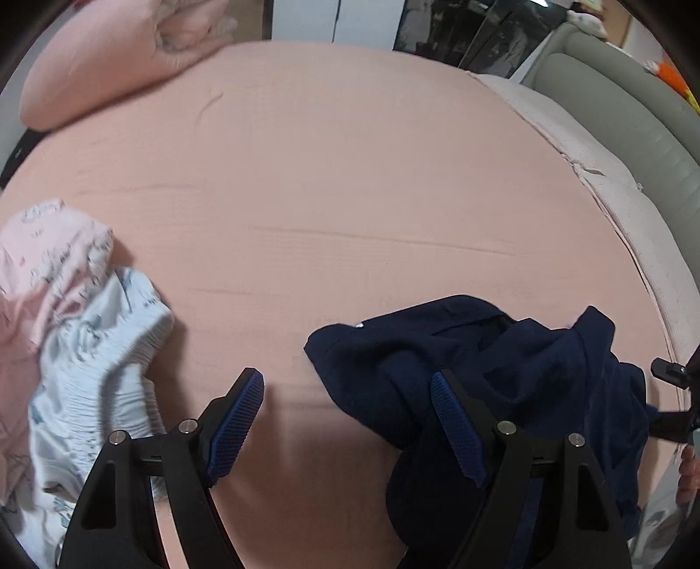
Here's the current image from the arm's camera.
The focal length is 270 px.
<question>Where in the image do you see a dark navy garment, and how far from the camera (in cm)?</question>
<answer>(503, 372), 13 cm</answer>
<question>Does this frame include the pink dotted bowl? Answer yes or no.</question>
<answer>No.</answer>
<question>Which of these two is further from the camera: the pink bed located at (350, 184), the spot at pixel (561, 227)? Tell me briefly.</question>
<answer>the spot at pixel (561, 227)</answer>
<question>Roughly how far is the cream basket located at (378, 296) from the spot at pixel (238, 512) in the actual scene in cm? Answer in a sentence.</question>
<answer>This photo doesn't show any cream basket.</answer>
